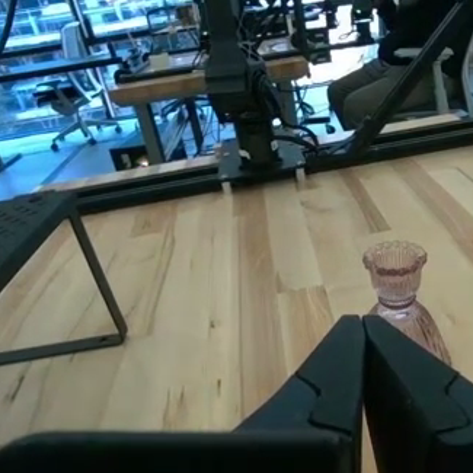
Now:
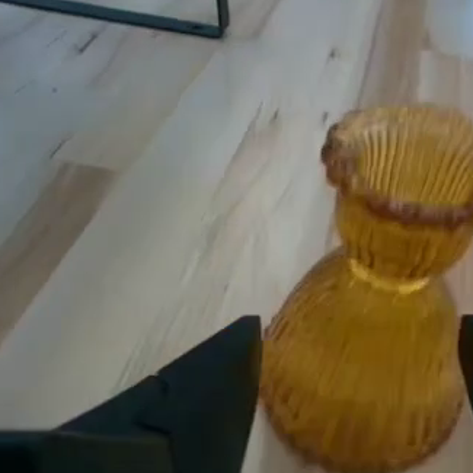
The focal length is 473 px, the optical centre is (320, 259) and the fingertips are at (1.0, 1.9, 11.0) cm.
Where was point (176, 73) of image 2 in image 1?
[98, 384]
